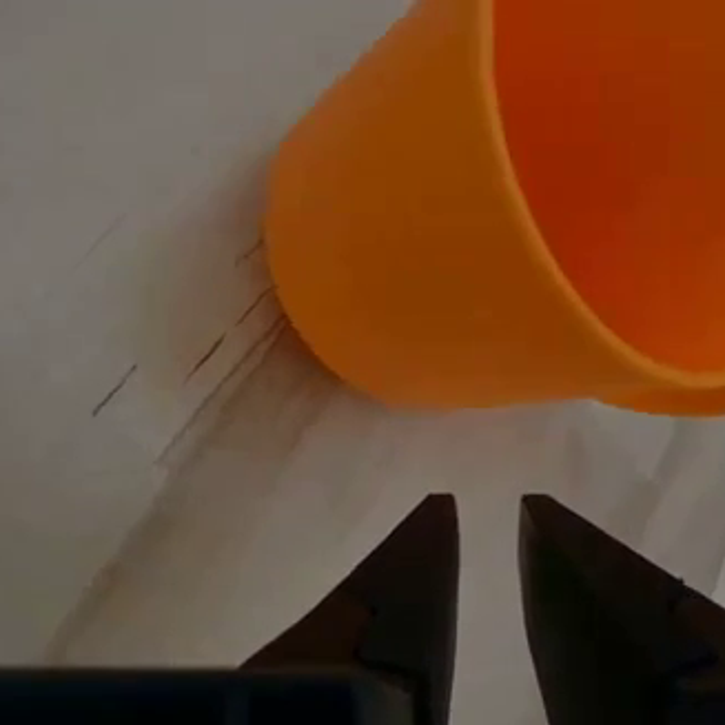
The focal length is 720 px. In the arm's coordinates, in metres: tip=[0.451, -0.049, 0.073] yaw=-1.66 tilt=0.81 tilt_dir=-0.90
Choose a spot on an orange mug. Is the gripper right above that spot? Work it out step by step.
Orange mug: at (448, 295)
Going straight down, the gripper lands at: (278, 533)
Offset right in the picture ≈ 0.001 m
Offset up in the picture ≈ 0.041 m
Picture right, in the arm's axes = (cos(yaw), sin(yaw)) = (cos(-1.66), sin(-1.66)) = (-0.089, -0.996)
Picture up, in the arm's axes = (-sin(yaw), cos(yaw)) = (0.996, -0.089)
Move = offset right * picture right + offset up * picture up = 0.001 * (-0.089, -0.996) + 0.041 * (0.996, -0.089) = (0.041, -0.005) m
Goal = tip + move = (0.451, -0.049) + (0.041, -0.005) = (0.492, -0.054) m
Distance to move = sqrt(0.041^2 + (-0.005)^2) = 0.041 m
Lined up (within 0.02 m)? 0.041 >= 0.02, so no
